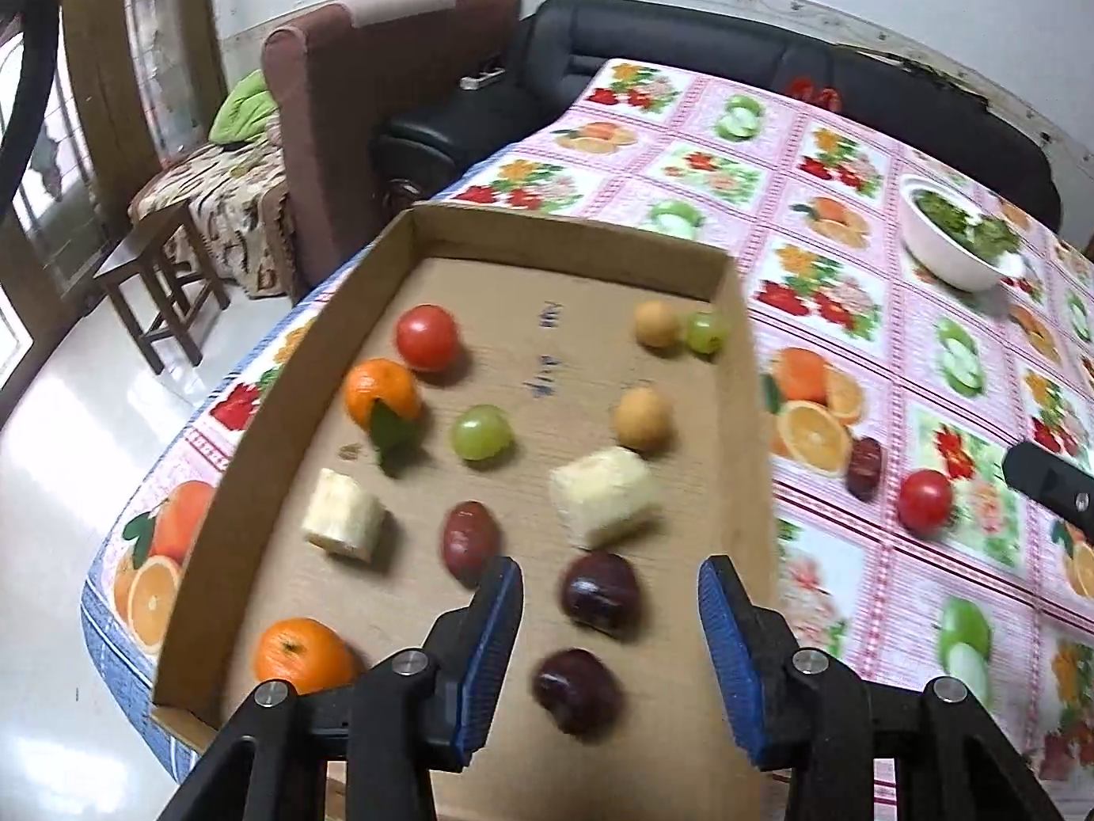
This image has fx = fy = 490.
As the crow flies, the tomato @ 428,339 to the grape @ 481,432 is 57 millimetres.
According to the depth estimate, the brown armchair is 843 millimetres from the camera.
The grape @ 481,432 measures 26 millimetres across.
